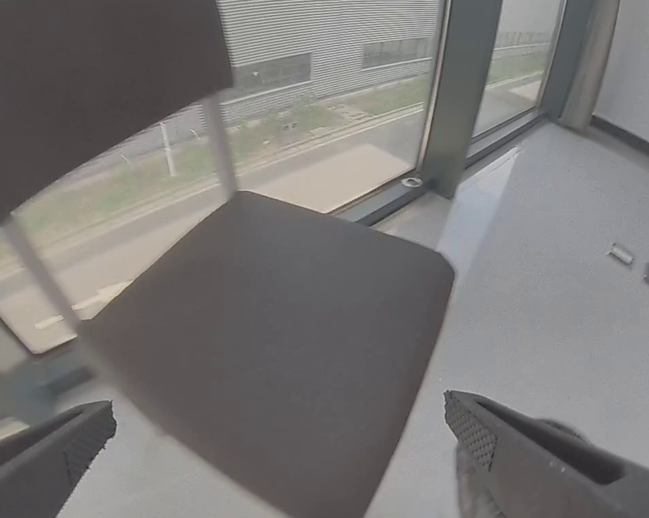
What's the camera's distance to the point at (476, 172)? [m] about 1.511 metres
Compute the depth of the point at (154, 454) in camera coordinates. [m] about 0.632 metres
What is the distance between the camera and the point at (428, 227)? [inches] about 48.0 inches
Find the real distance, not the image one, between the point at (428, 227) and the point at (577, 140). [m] about 1.571 metres
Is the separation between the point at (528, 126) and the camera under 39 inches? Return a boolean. false
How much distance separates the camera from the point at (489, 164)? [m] about 1.579 metres
